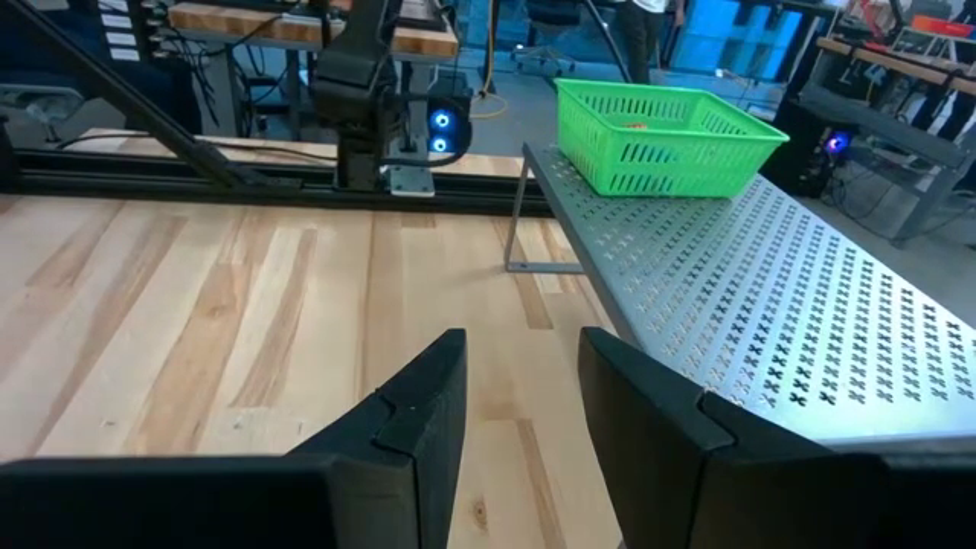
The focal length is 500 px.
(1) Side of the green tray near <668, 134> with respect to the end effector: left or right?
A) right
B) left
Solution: A) right
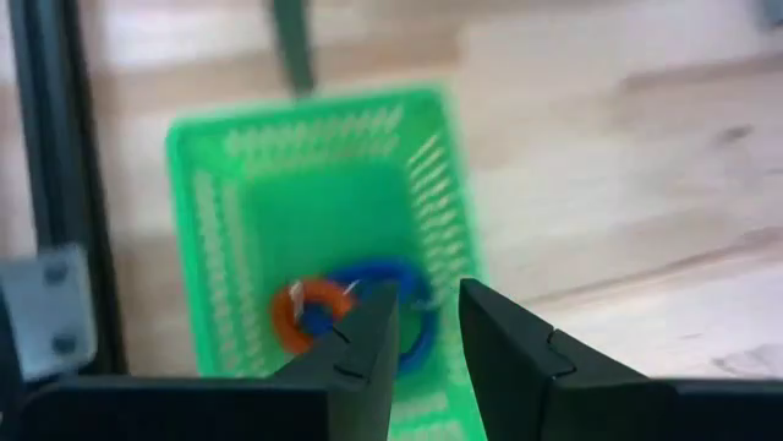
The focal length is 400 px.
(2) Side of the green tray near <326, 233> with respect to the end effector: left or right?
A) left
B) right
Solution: A) left
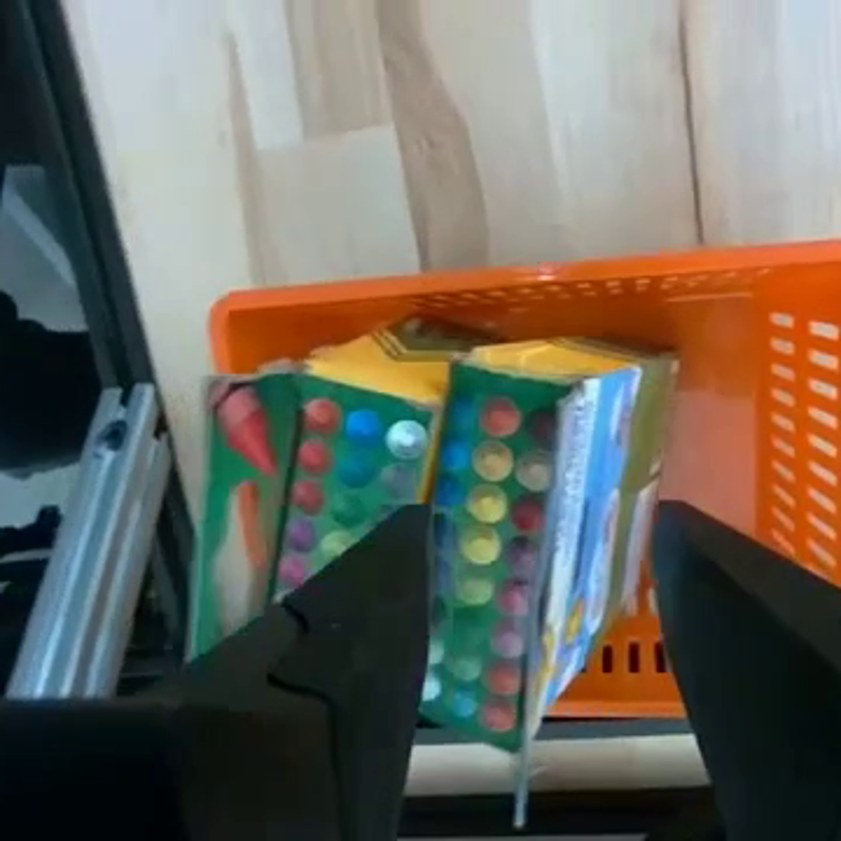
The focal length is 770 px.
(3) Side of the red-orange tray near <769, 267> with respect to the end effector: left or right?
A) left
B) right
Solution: B) right
